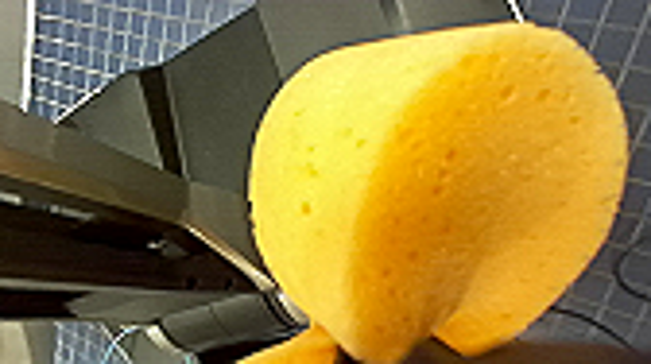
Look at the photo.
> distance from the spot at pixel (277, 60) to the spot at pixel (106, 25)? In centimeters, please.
approximately 67.4 centimeters
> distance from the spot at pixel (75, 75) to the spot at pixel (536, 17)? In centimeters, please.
approximately 102.3 centimeters
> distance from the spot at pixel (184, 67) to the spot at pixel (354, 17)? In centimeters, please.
approximately 26.4 centimeters
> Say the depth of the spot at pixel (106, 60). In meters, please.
approximately 0.828 meters
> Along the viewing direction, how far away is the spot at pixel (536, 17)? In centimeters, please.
approximately 52.4 centimeters
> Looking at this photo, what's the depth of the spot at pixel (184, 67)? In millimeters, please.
approximately 483 millimeters
